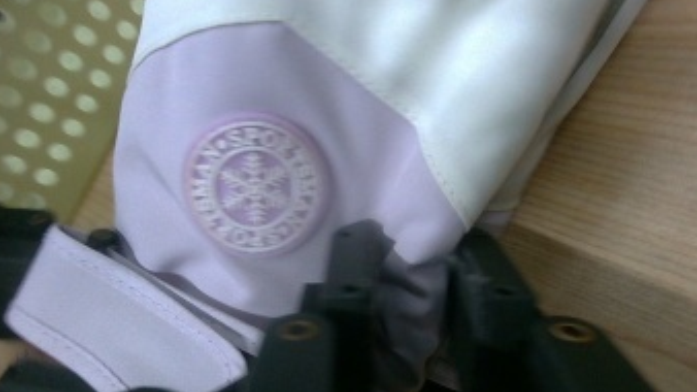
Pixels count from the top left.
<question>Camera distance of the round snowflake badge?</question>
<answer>8.9 cm</answer>
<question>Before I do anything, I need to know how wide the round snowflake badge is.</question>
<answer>2.8 cm</answer>
